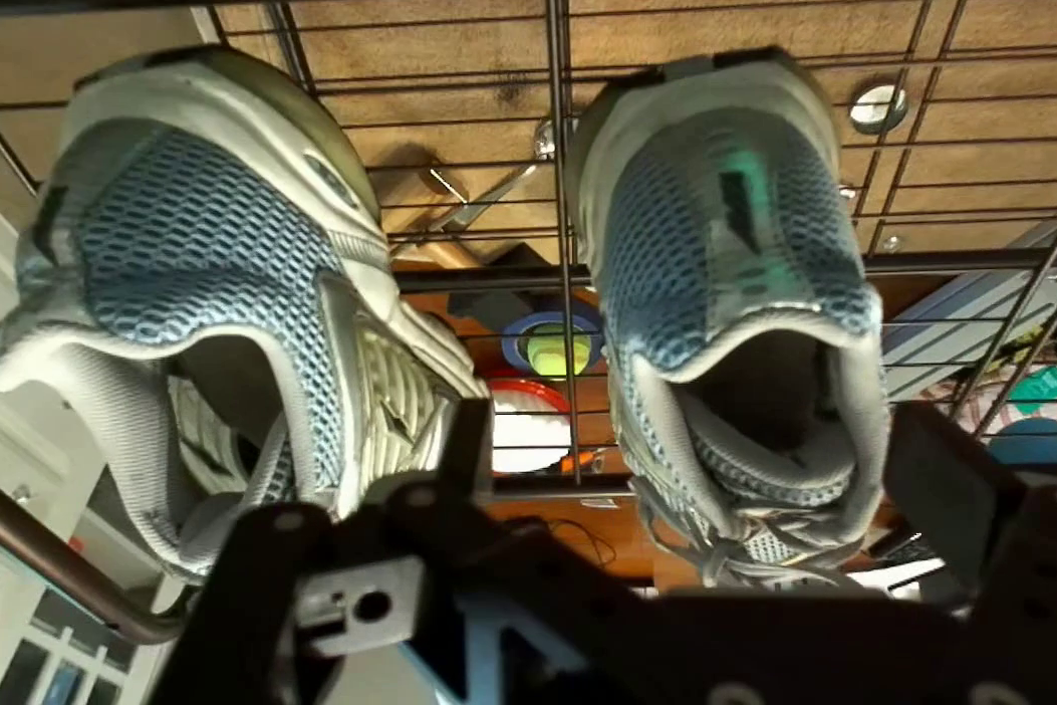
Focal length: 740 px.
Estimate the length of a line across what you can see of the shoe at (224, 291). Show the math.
Real size ≈ 11.2 cm
Opposite edges: (53, 387), (377, 207)
Size in pixels = √((377 − 53)² + (387 − 207)²) = 371 px
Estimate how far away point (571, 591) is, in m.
0.087
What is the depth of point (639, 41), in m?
0.536
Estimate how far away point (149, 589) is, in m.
2.089
